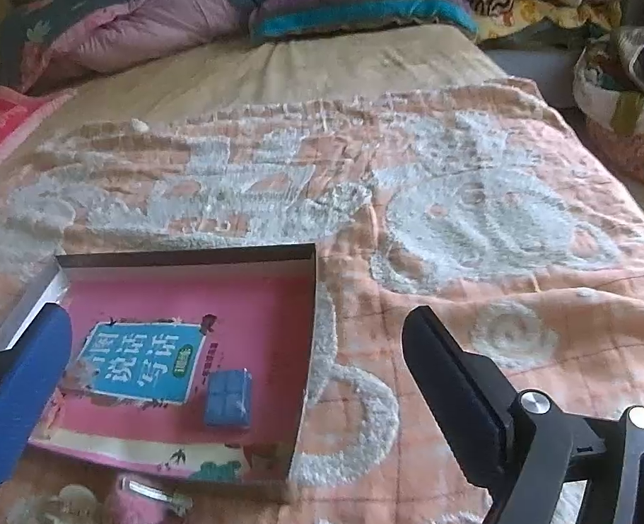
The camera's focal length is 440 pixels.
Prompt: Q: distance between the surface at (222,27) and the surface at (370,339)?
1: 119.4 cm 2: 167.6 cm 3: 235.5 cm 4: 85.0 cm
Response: 1

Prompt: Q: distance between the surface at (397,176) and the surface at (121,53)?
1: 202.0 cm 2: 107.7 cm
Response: 2

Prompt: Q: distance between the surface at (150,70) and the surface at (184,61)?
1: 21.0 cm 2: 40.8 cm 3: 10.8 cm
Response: 3

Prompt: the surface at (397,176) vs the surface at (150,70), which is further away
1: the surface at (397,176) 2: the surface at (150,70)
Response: 2

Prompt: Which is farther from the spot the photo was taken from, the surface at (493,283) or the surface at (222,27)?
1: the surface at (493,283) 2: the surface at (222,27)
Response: 2

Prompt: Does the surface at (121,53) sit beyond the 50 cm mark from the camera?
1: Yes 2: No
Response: 1

